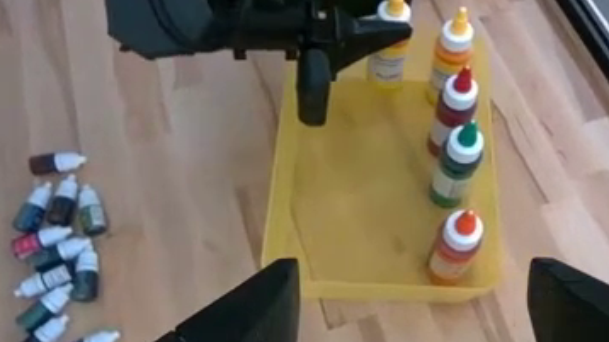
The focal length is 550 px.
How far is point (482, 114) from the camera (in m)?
0.555
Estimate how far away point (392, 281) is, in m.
0.487
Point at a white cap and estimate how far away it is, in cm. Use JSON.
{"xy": [48, 332], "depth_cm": 44.1}
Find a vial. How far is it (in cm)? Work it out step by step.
Location: (29, 215)
Edge pixels: (22, 232), (47, 182)
Apparent span = sqrt((47 - 22)**2 + (232 - 182)**2) = 56 px
Actual span ~ 4.9 cm
Distance = focal length * actual span / apparent span = 550 * 4.9 / 56 = 48.1 cm
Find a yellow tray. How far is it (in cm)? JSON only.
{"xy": [354, 216], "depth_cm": 51.0}
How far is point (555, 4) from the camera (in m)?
0.634
